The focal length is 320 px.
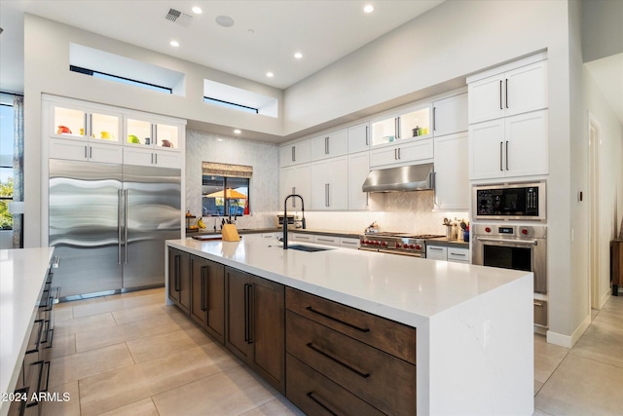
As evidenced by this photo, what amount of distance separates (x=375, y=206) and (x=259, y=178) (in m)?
2.76

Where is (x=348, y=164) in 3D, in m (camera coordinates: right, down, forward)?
(0.62, -0.75, 5.52)

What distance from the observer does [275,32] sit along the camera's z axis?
4.46m

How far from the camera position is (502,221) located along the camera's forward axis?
3.37m

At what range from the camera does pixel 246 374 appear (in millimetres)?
2434

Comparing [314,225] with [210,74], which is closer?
[210,74]

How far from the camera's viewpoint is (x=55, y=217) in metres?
4.31

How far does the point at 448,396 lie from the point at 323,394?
0.66 meters

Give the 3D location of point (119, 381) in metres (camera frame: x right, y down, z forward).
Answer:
(-1.40, 1.26, 2.35)

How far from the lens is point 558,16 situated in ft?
9.67

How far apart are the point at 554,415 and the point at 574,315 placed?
4.90 ft

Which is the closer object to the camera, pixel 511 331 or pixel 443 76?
pixel 511 331

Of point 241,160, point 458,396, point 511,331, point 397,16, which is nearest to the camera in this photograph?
point 458,396

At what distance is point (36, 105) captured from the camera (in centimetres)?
412

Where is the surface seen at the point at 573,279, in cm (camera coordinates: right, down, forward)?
(244, 66, 300)

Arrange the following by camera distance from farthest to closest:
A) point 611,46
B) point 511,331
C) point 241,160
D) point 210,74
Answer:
point 241,160, point 210,74, point 611,46, point 511,331

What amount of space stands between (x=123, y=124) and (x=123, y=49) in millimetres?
1070

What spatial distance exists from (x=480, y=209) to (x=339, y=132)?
2900 mm

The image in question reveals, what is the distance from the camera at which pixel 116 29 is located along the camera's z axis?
4.37 meters

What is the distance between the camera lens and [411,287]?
1540 mm

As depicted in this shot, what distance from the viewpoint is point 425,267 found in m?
2.07

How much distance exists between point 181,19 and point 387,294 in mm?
4359

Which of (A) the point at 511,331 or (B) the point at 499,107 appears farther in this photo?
(B) the point at 499,107
